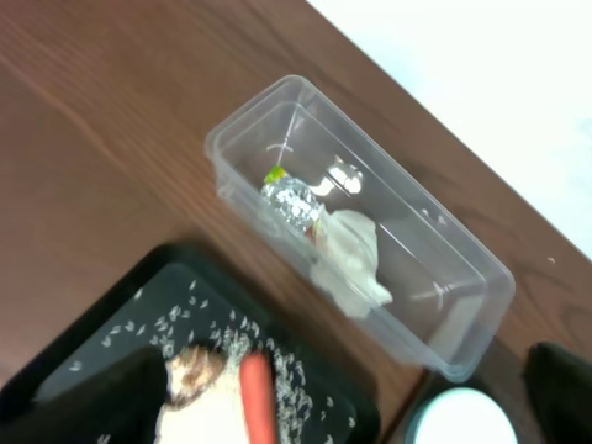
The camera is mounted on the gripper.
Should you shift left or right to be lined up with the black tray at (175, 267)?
left
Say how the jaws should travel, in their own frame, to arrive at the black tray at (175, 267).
left 0.168 m; down 0.140 m; forward 0.262 m
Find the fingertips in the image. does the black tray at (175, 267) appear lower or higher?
higher
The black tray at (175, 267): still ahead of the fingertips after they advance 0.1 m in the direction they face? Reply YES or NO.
YES
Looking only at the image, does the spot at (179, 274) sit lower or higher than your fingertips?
higher
